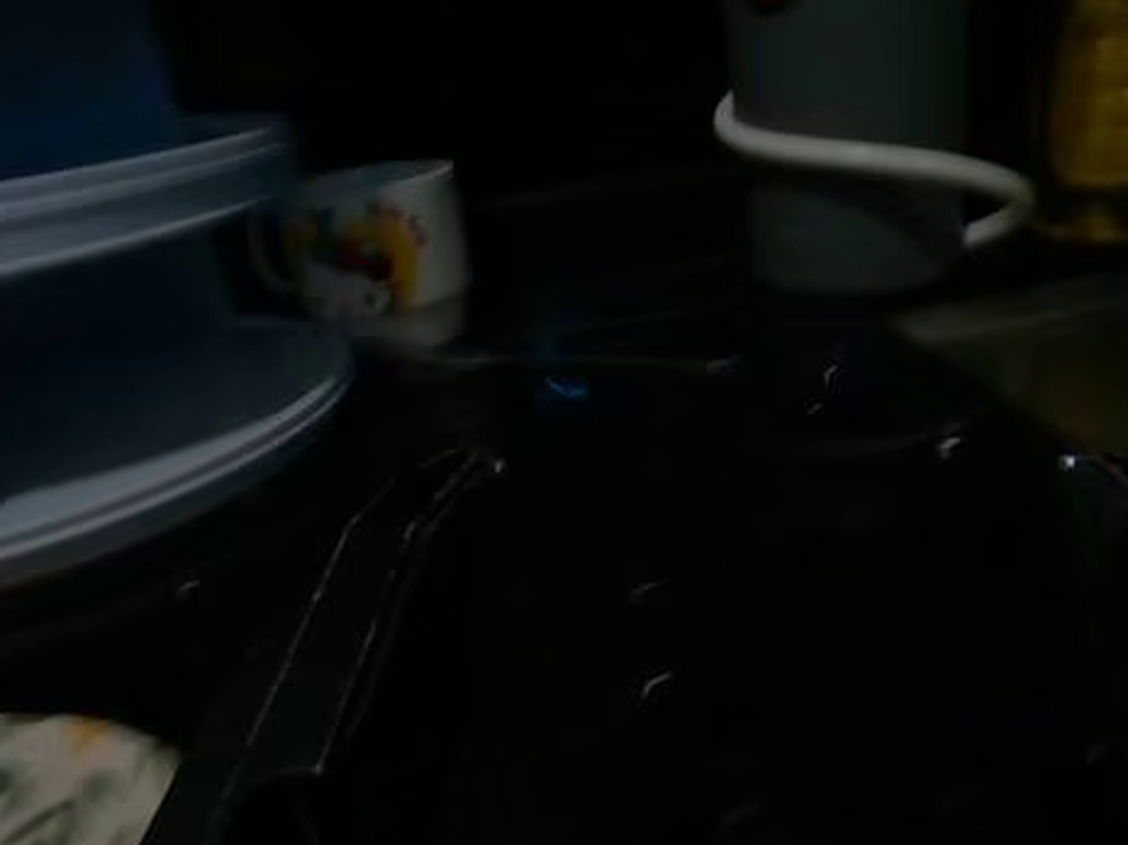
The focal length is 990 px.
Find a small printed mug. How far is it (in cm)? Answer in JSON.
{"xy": [378, 249], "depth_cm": 42.9}
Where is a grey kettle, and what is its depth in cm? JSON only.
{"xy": [839, 35], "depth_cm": 41.8}
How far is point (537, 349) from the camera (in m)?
0.440
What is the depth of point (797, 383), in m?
0.376
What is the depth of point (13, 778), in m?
0.207
